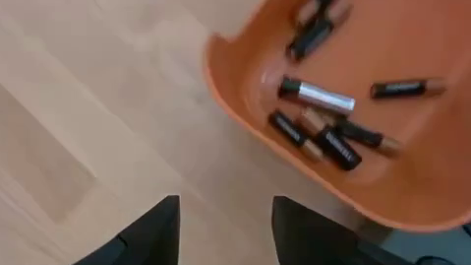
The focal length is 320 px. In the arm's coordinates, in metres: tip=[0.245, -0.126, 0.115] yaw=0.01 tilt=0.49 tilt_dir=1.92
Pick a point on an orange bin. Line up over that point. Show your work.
Orange bin: pixel (433, 185)
Where the gripper would land: (243, 195)
Error right in the picture: about 0.097 m
Error up in the picture: about 0.007 m
Picture right, in the arm's axes = (cos(yaw), sin(yaw)) = (cos(0.01), sin(0.01)) = (1.000, 0.010)
Picture up, in the arm's axes = (-sin(yaw), cos(yaw)) = (-0.010, 1.000)
Move = error right * picture right + error up * picture up = 0.097 * (1.000, 0.010) + 0.007 * (-0.010, 1.000) = (0.097, 0.008) m
Target = tip + move = (0.245, -0.126) + (0.097, 0.008) = (0.342, -0.118) m
Distance to move = sqrt(0.097^2 + 0.008^2) = 0.097 m
Already lined up (within 0.02 m)? 0.097 >= 0.02, so no
